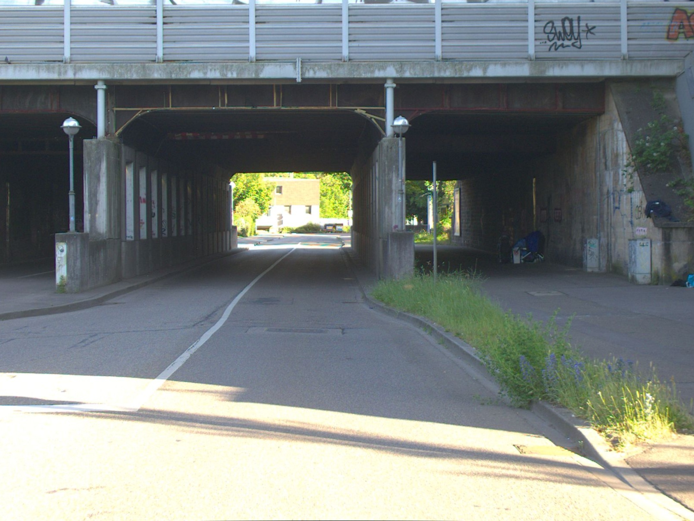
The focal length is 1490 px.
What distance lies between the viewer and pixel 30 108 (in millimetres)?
41781

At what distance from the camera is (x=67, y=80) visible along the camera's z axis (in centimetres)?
4110

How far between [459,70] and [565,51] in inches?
115

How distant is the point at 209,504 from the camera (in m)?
8.63

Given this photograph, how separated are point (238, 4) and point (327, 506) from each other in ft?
107

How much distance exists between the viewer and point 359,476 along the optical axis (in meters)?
9.71

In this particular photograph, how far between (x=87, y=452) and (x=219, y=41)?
3050 centimetres

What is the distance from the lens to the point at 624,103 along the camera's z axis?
4099 cm

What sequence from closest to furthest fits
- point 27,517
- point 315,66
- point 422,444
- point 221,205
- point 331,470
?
point 27,517
point 331,470
point 422,444
point 315,66
point 221,205

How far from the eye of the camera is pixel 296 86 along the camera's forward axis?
41.7 meters

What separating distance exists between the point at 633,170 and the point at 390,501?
3217 centimetres

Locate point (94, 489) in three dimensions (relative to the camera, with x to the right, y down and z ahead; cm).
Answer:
(-153, 137, 897)

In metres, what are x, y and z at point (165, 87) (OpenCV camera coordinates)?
(-5.13, -4.83, 41.77)

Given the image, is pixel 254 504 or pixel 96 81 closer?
pixel 254 504

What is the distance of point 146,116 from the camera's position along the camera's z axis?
41621 millimetres

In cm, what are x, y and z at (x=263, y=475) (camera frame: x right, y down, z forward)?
(-55, 139, 972)

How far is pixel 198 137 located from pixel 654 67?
56.5ft

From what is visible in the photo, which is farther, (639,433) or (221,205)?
(221,205)

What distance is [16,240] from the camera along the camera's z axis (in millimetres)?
54890

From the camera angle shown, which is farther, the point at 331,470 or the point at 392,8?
the point at 392,8

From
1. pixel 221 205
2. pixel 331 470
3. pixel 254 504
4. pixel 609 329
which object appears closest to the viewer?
pixel 254 504

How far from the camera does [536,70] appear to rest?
39.8 meters

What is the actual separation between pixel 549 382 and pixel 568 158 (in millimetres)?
38306
